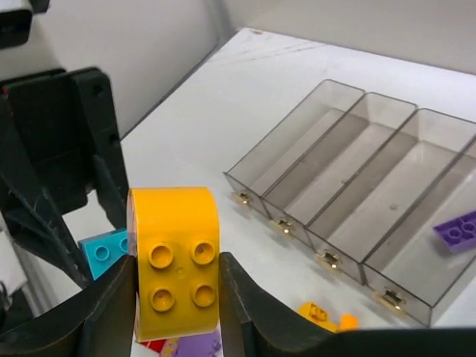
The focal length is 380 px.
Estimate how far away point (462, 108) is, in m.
0.53
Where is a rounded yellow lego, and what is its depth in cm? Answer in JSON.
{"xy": [174, 235], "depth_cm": 14.0}
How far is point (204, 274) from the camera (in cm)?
14.2
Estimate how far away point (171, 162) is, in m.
0.74
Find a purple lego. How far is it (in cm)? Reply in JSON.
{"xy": [470, 231], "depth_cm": 41.2}
